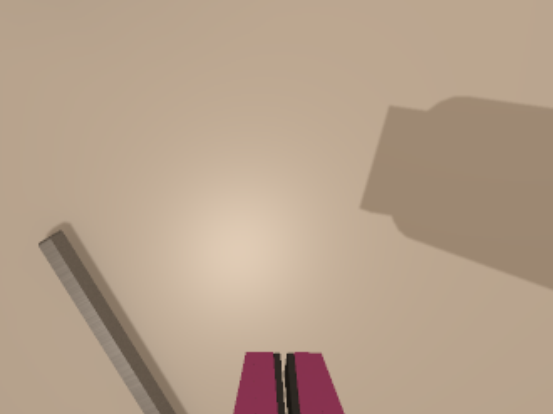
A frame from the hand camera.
[request] Measure the sideways offset of the driver bit at (124, 357) from the jaws. Measure in metres. Answer in JSON. Use signs: + is right.
[reply] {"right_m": -0.035}
[request] Say how far the tool tip is from the point at (98, 2). Measure in metres. Answer in JSON.
[reply] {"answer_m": 0.108}
[request] What direction, left or right, puts the gripper in line with the point at (493, 377)? Answer in JSON.
[reply] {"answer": "right"}
[request] How far from the camera would you say the driver bit at (124, 357) is, in metres? Answer in JSON.
[reply] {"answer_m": 0.202}
[request] From the camera, how far is the point at (493, 377), in metres? Answer in JSON.
[reply] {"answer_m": 0.186}
